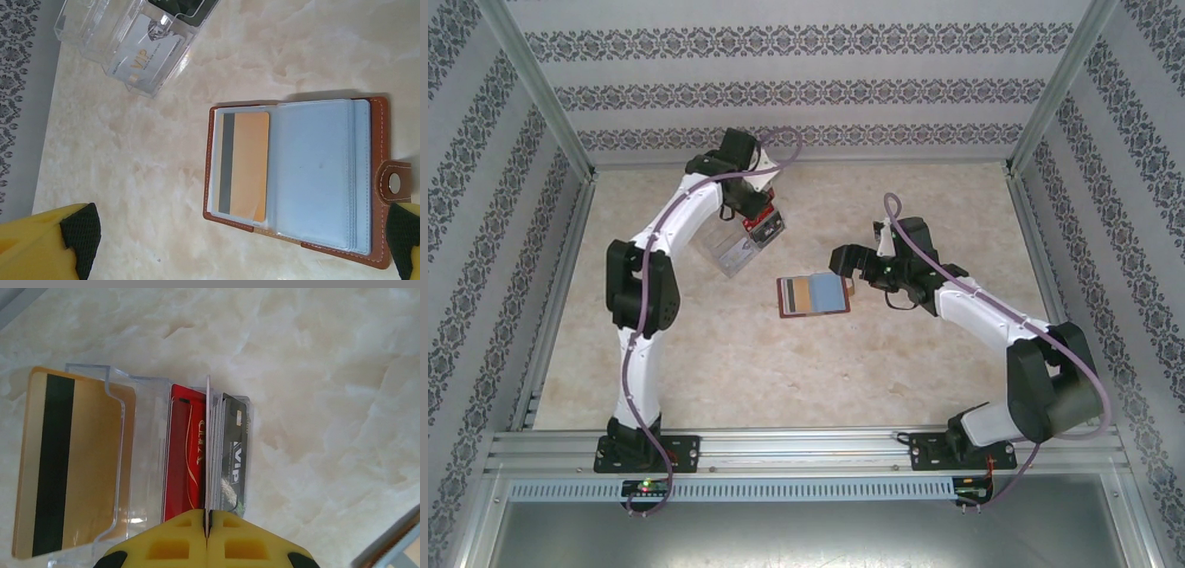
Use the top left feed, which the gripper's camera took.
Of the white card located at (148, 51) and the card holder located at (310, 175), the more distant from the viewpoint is the white card.
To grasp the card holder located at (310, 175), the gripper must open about 102 mm.
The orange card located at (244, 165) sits 245 mm from the camera.
